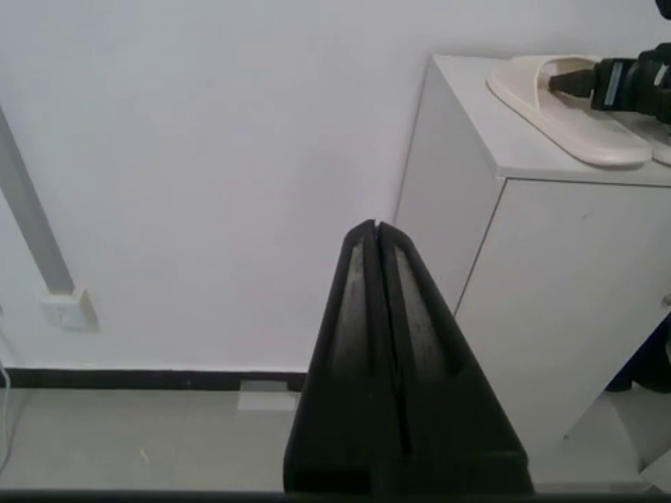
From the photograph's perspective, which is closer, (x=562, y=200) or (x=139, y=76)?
(x=562, y=200)

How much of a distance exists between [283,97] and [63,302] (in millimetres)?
539

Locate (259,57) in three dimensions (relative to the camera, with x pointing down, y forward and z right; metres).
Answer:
(-0.240, 0.568, -0.094)

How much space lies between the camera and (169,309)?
2.821 feet

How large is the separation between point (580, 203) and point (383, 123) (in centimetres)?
32.3

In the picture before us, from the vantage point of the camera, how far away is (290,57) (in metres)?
0.57

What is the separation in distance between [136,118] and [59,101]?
0.10 meters

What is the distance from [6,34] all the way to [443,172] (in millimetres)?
536

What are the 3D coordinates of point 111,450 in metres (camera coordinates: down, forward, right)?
(0.407, 0.926, -0.458)

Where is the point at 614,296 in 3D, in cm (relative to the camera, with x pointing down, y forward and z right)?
(4.5, 44.9, 27.8)

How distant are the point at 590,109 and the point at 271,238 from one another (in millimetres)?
488

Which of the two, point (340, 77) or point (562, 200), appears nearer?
point (562, 200)

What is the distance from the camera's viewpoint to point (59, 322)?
2.764 ft

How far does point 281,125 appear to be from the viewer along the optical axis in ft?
2.05

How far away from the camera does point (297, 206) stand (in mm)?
712

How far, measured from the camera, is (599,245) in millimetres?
397

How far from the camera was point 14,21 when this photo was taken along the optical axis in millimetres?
533

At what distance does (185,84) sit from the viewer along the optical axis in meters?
0.58

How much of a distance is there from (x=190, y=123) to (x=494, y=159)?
42.1 cm

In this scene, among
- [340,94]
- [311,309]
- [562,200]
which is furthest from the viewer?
[311,309]

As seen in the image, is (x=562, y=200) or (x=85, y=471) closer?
(x=562, y=200)

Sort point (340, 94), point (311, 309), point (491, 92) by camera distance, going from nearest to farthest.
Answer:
point (491, 92)
point (340, 94)
point (311, 309)

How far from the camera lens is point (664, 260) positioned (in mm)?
421
